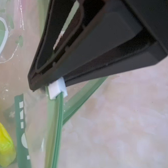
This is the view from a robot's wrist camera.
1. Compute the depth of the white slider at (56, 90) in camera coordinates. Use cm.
About 10.4 cm.
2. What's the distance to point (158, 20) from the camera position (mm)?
About 80 mm.
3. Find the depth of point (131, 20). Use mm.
About 77 mm.
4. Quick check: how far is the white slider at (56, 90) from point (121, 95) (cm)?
About 14.5 cm.
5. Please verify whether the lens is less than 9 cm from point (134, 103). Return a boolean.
False
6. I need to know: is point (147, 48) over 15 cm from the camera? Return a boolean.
False
